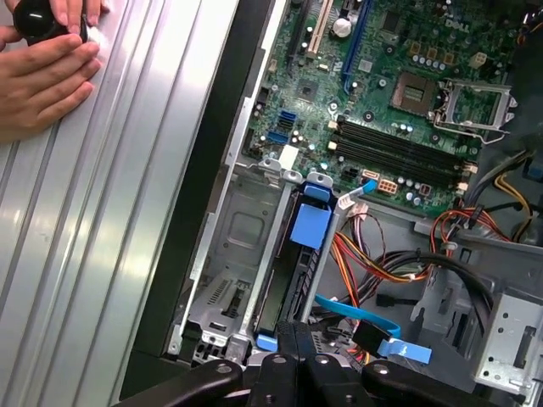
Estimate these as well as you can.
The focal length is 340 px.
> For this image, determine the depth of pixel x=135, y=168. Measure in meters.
It's roughly 0.389 m from the lens.
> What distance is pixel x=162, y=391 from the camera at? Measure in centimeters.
I'd estimate 9.1 cm.
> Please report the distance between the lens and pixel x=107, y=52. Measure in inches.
That's 15.2 in.
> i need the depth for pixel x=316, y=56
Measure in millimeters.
I'd say 364 mm.
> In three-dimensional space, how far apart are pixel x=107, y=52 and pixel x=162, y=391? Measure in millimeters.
About 408 mm apart.
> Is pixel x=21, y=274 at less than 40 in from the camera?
yes
